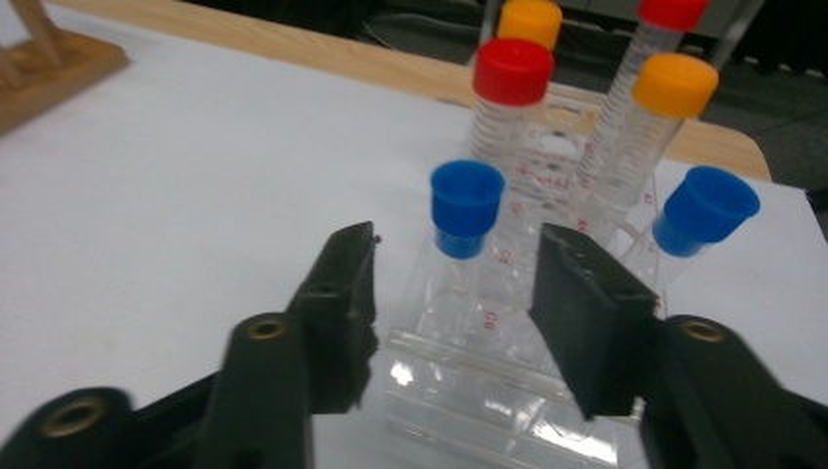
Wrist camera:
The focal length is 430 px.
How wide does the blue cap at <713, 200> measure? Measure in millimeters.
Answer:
15 mm.
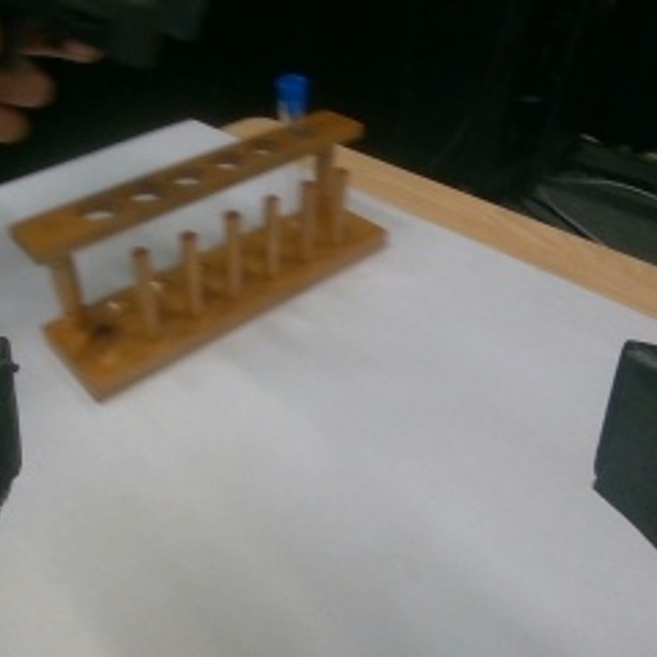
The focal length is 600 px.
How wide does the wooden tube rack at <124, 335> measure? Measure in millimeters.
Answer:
102 mm.
